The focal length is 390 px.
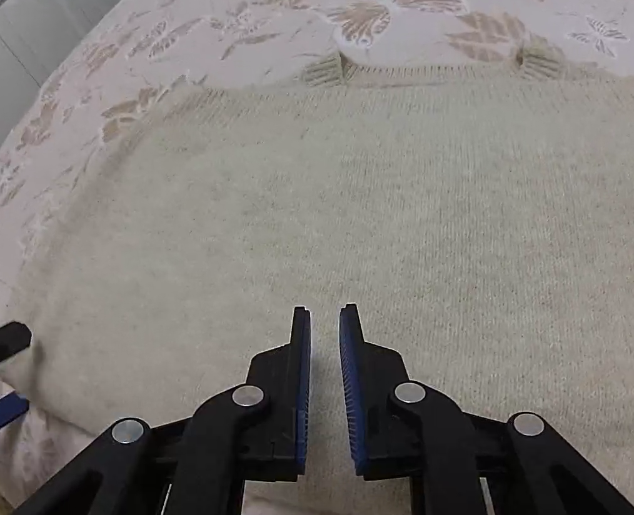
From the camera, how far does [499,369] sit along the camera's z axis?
4.92 inches

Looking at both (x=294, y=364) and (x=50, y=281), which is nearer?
(x=294, y=364)

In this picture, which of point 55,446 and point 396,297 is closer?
point 396,297

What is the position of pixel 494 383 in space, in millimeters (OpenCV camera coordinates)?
(63, 46, 123)

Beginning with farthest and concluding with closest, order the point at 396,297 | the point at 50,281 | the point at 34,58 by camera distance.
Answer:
the point at 34,58, the point at 50,281, the point at 396,297

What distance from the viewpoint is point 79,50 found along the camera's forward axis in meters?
0.56

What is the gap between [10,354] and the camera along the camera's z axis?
0.523ft

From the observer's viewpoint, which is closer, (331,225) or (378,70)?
(331,225)

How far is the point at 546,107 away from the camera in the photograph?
179mm

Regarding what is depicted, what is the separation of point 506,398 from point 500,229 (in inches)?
2.76

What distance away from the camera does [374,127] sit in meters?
0.21

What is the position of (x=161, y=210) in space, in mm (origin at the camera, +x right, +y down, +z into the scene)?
(-92, -27, 217)

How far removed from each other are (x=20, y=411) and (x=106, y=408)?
0.12 metres

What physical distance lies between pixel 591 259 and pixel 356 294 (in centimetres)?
10.1

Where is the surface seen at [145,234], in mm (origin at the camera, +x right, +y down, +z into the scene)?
(-100, -12, 210)

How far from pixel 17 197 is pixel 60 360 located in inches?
11.63

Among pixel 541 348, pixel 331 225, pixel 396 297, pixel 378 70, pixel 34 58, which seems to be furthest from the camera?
pixel 34 58

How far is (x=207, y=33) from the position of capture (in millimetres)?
404

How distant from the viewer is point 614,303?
0.394ft

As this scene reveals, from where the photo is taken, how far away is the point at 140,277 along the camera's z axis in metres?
0.20

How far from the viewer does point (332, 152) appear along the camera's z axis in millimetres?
203

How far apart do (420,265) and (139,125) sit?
24.3 centimetres

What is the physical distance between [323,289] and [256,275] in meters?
0.03
